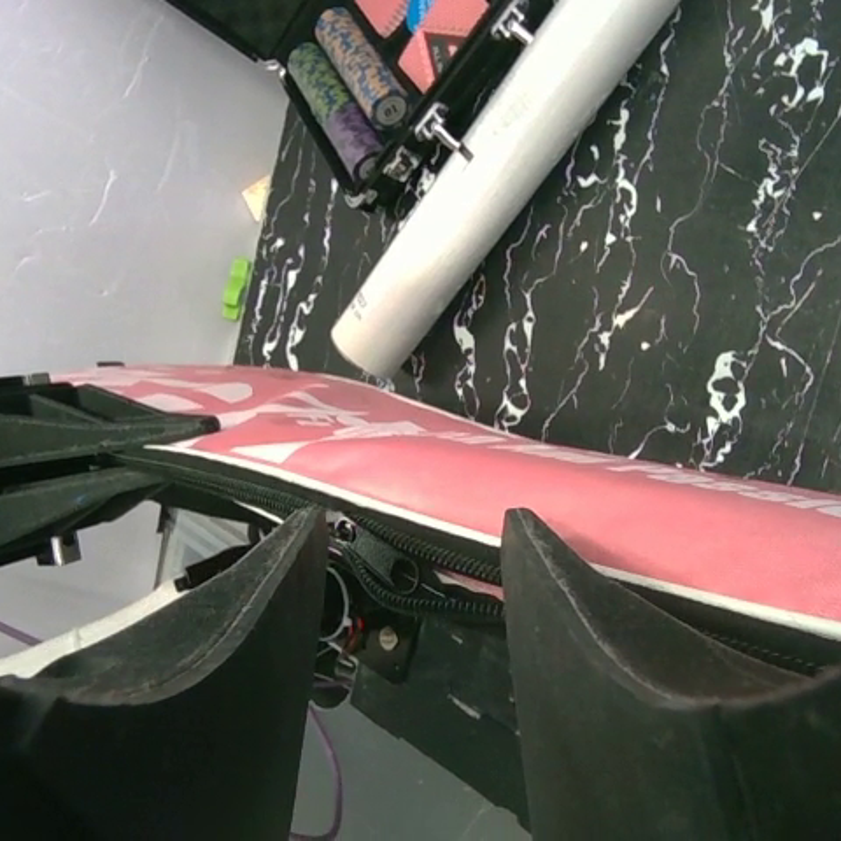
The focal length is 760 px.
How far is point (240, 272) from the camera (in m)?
0.851
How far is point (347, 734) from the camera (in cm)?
66.8
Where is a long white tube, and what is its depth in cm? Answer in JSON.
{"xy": [381, 333], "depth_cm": 60.3}
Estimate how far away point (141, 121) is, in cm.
76.2
